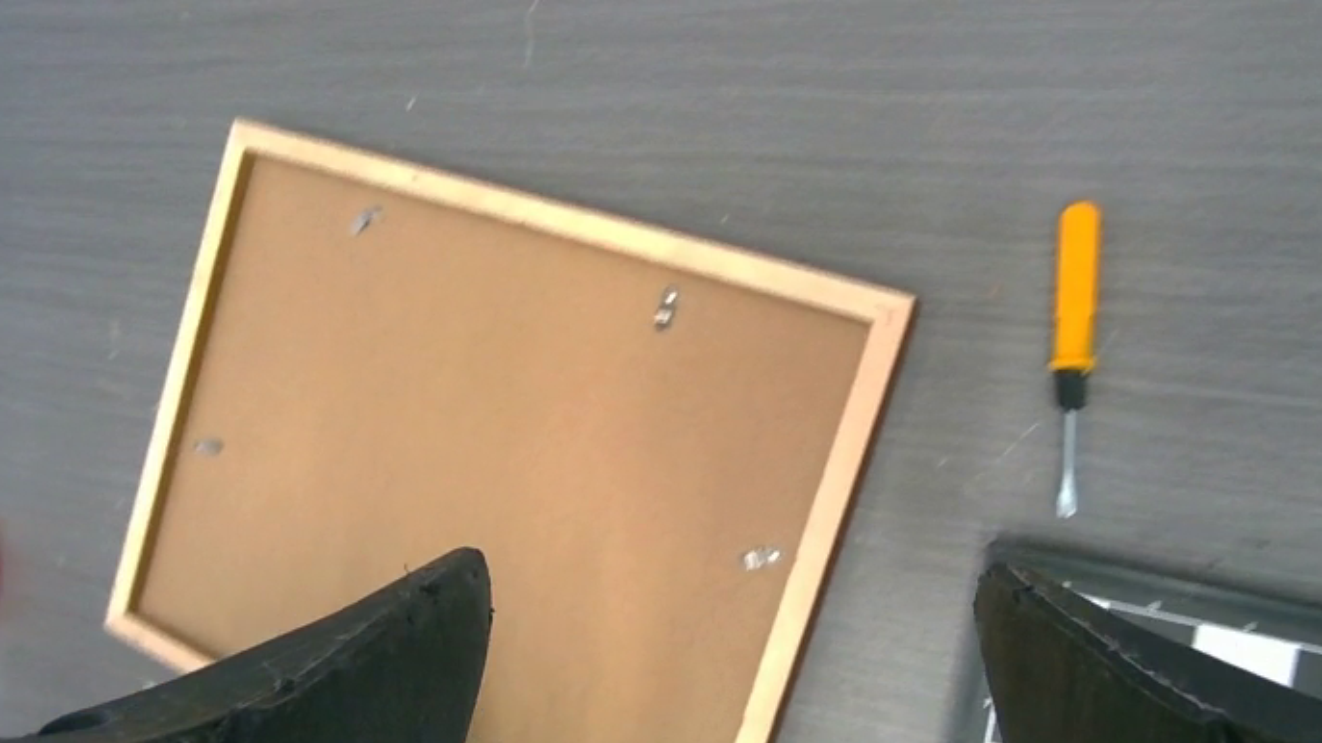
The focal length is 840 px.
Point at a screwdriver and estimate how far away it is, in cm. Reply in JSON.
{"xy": [1072, 364], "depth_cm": 35.4}
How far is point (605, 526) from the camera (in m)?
0.440
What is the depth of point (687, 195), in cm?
42.9
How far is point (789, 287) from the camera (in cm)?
40.5
